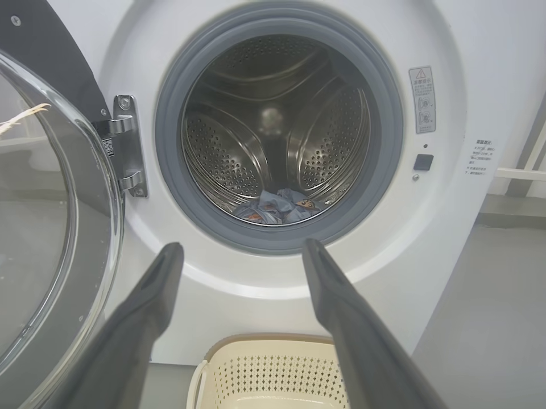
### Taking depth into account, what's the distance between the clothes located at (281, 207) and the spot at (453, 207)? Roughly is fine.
About 30 centimeters

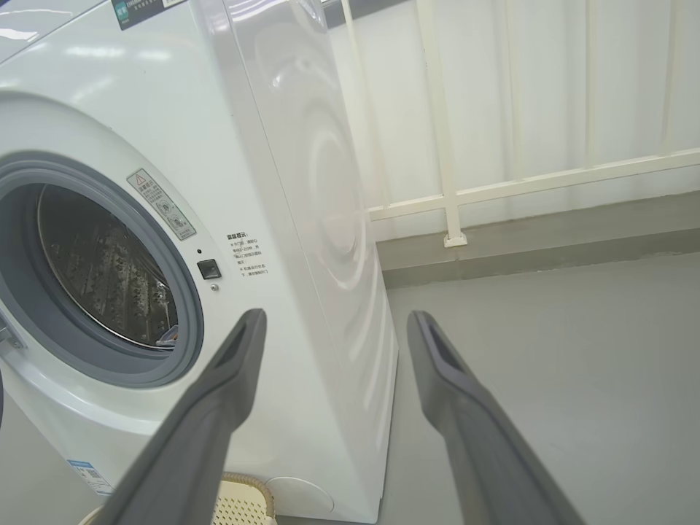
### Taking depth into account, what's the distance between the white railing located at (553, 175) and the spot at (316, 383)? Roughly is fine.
About 110 centimeters

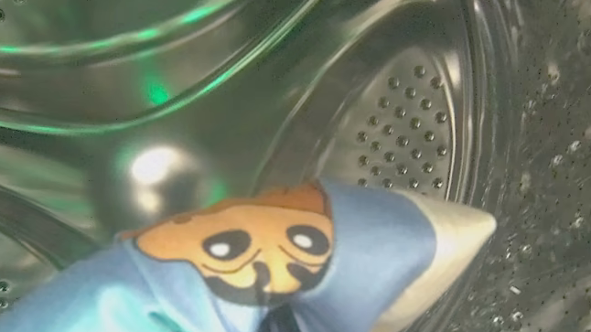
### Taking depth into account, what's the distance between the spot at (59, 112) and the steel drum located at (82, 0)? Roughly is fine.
About 7 centimeters

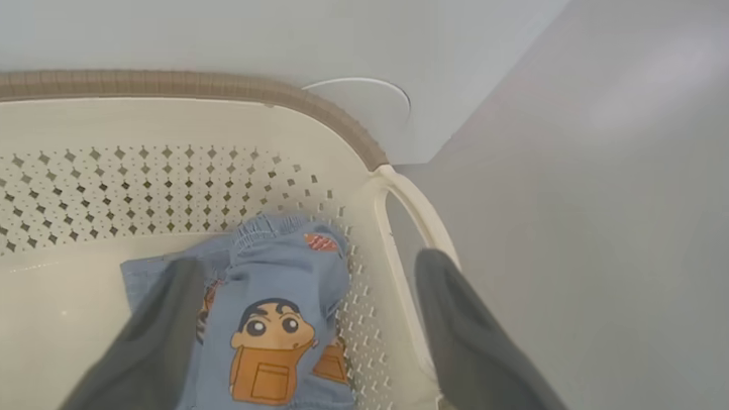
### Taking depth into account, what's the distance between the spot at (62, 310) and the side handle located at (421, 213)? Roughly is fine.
About 25 centimeters

